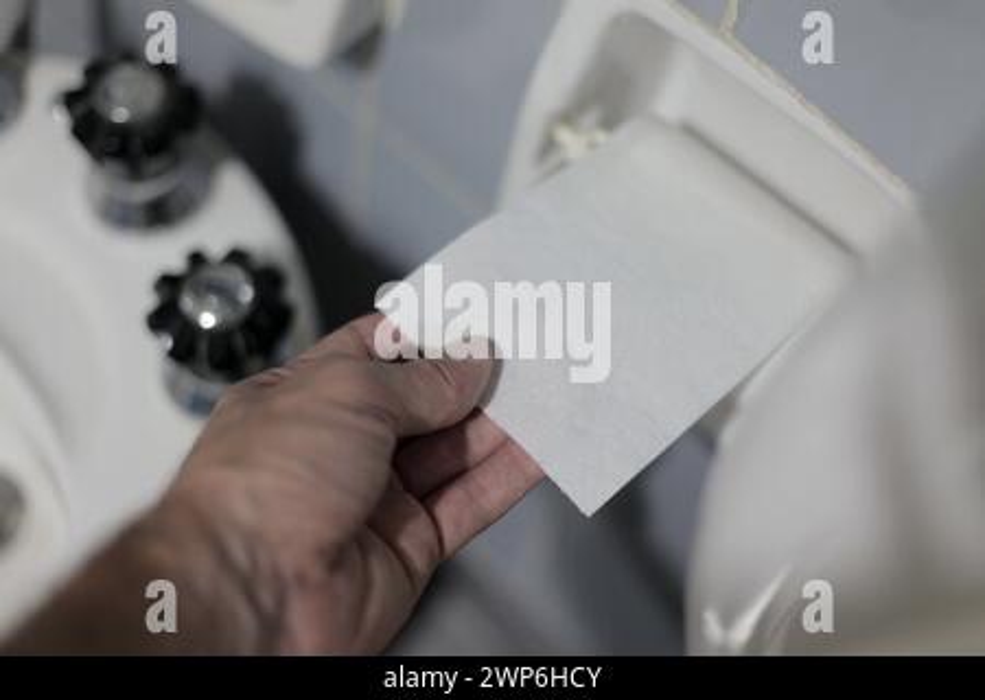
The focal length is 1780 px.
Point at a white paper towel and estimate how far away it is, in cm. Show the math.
Position in the image: (662, 296)
Edges: (513, 436), (793, 165)
Size in the image = √((793 - 513)² + (436 - 165)²) = 390 px
Actual size ≈ 13.2 cm
Distance from the camera = focal length × actual size / size in the image = 1780 × 13.2 / 390 = 60.2 cm
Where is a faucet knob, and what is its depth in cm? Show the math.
Position in the image: (222, 316)
Edges: (147, 318), (292, 316)
Size in the image = √((292 - 147)² + (318 - 316)²) = 145 px
Actual size ≈ 5.7 cm
Distance from the camera = focal length × actual size / size in the image = 1780 × 5.7 / 145 = 70.0 cm
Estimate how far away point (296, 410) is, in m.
0.591
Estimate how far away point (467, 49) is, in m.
0.672
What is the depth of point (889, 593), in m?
0.476
